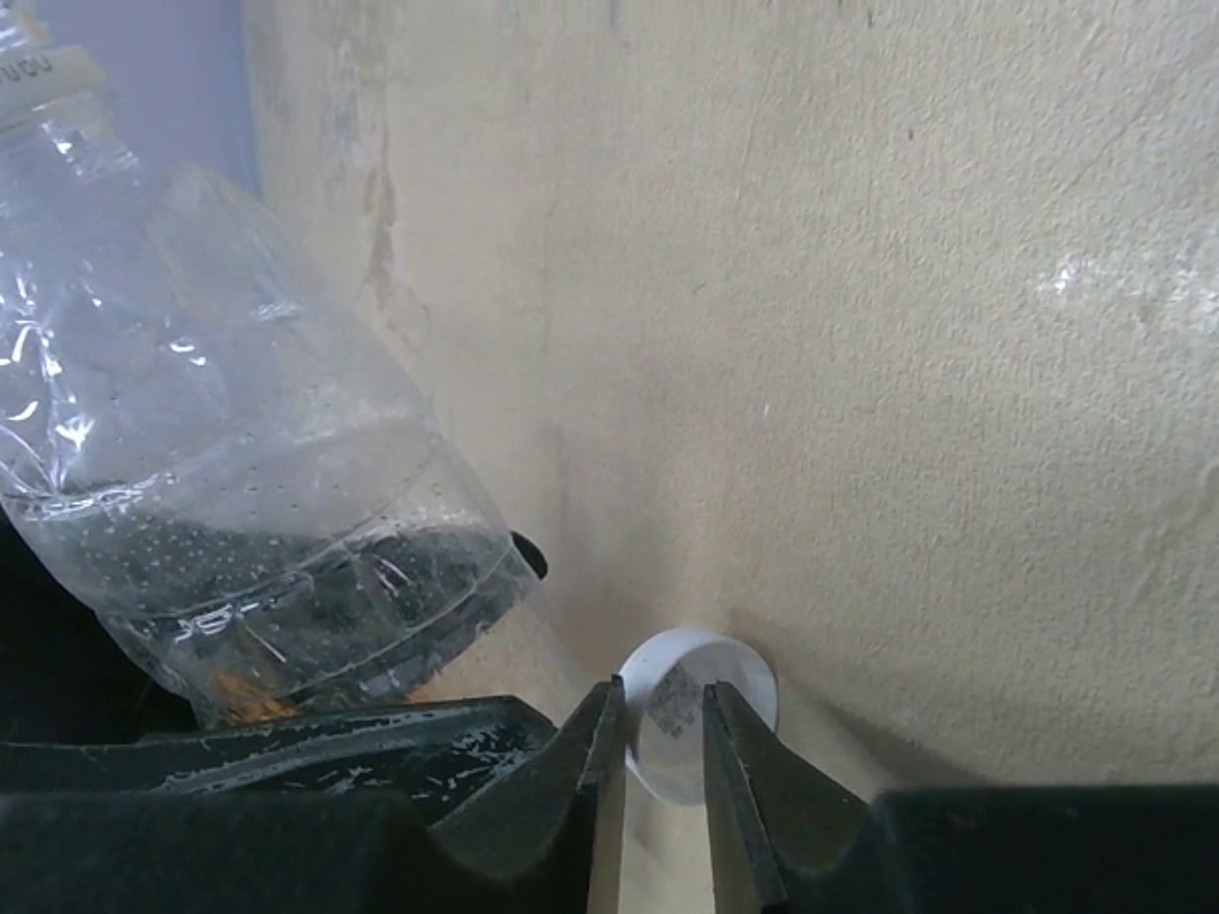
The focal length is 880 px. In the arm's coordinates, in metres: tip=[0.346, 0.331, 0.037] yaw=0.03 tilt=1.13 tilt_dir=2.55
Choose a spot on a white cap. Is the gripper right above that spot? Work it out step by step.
White cap: at (685, 660)
Spot straight below the gripper: (786, 679)
Error right in the image ~ -0.006 m
Error up in the image ~ 0.006 m
Image right, in the arm's axes = (cos(yaw), sin(yaw)) = (cos(0.03), sin(0.03)) = (1.000, 0.030)
Image up, in the arm's axes = (-sin(yaw), cos(yaw)) = (-0.030, 1.000)
Move = error right * image right + error up * image up = -0.006 * (1.000, 0.030) + 0.006 * (-0.030, 1.000) = (-0.006, 0.006) m
Target = tip + move = (0.346, 0.331) + (-0.006, 0.006) = (0.340, 0.337) m
Length of the move = sqrt((-0.006)**2 + 0.006**2) = 0.008 m
Lined up (within 0.02 m)? 0.008 < 0.02, so yes
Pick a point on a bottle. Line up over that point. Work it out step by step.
Bottle: at (245, 499)
Spot straight below the gripper: (786, 679)
Error right in the image ~ -0.030 m
Error up in the image ~ 0.037 m
Image right, in the arm's axes = (cos(yaw), sin(yaw)) = (cos(0.03), sin(0.03)) = (1.000, 0.030)
Image up, in the arm's axes = (-sin(yaw), cos(yaw)) = (-0.030, 1.000)
Move = error right * image right + error up * image up = -0.030 * (1.000, 0.030) + 0.037 * (-0.030, 1.000) = (-0.031, 0.036) m
Target = tip + move = (0.346, 0.331) + (-0.031, 0.036) = (0.315, 0.367) m
Length of the move = sqrt((-0.031)**2 + 0.036**2) = 0.048 m
Lined up before moving (within 0.02 m)? 0.048 >= 0.02, so no
